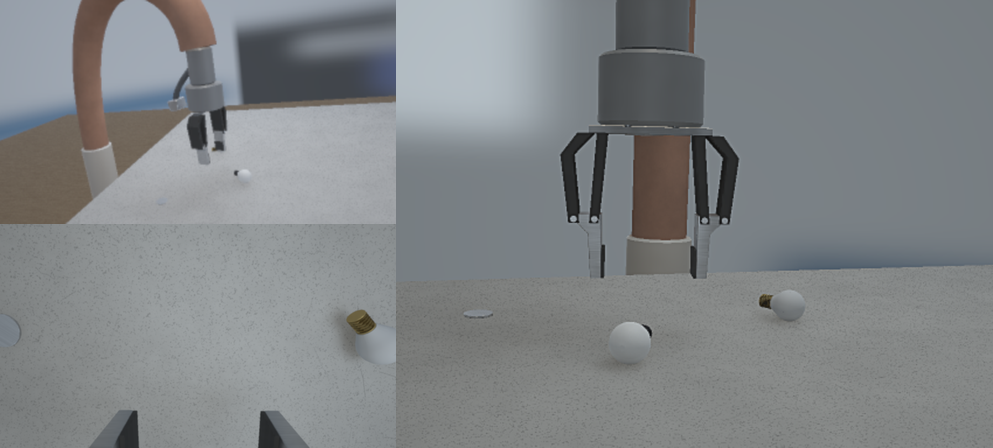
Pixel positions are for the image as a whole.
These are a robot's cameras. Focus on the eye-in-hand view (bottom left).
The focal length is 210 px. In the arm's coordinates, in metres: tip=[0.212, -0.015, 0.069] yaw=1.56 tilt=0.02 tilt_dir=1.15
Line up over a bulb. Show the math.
Bulb: pixel (373, 339)
Going straight down, the gripper lands at: (197, 393)
Error right in the picture ≈ 0.109 m
Error up in the picture ≈ 0.047 m
Picture right, in the arm's axes = (cos(yaw), sin(yaw)) = (cos(1.56), sin(1.56)) = (0.011, 1.000)
Picture up, in the arm's axes = (-sin(yaw), cos(yaw)) = (-1.000, 0.011)
Move = error right · picture right + error up · picture up = 0.109 · (0.011, 1.000) + 0.047 · (-1.000, 0.011) = (-0.046, 0.110) m
Target = tip + move = (0.212, -0.015) + (-0.046, 0.110) = (0.166, 0.095) m
Length of the move = √((-0.046)² + 0.110²) = 0.119 m
Lined up before moving (within 0.02 m)? 0.119 ≥ 0.02, so no
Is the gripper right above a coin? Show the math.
Coin: pixel (9, 331)
Going straight down, the gripper lands at: (197, 393)
Error right in the picture ≈ -0.131 m
Error up in the picture ≈ 0.048 m
Picture right, in the arm's axes = (cos(yaw), sin(yaw)) = (cos(1.56), sin(1.56)) = (0.011, 1.000)
Picture up, in the arm's axes = (-sin(yaw), cos(yaw)) = (-1.000, 0.011)
Move = error right · picture right + error up · picture up = -0.131 · (0.011, 1.000) + 0.048 · (-1.000, 0.011) = (-0.049, -0.130) m
Target = tip + move = (0.212, -0.015) + (-0.049, -0.130) = (0.163, -0.145) m
Length of the move = √((-0.049)² + (-0.130)²) = 0.139 m
Lined up (within 0.02 m)? 0.139 ≥ 0.02, so no
